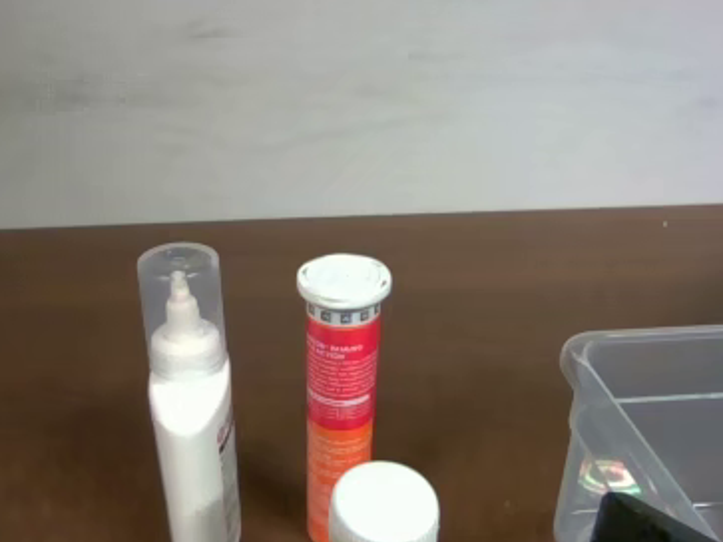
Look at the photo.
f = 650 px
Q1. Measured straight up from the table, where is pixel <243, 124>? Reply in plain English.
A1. Its height is 9.3 cm.

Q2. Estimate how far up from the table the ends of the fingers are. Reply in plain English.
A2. I'd estimate 17.4 cm.

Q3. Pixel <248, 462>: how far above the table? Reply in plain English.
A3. Its height is 0.0 cm.

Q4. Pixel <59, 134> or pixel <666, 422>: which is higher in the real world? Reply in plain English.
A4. Pixel <59, 134> is higher.

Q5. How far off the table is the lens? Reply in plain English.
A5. The camera is at 25.2 cm.

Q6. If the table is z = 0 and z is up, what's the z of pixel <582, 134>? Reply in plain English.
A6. It's 7.4 cm up.

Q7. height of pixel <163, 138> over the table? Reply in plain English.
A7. It's 8.2 cm up.

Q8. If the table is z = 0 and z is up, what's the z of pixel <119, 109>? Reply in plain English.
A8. It's 11.0 cm up.

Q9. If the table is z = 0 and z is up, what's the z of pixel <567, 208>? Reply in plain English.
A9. Its height is 0.0 cm.

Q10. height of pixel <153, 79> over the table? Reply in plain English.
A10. Its height is 13.4 cm.

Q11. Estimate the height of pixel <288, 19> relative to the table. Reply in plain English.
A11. Its height is 17.9 cm.

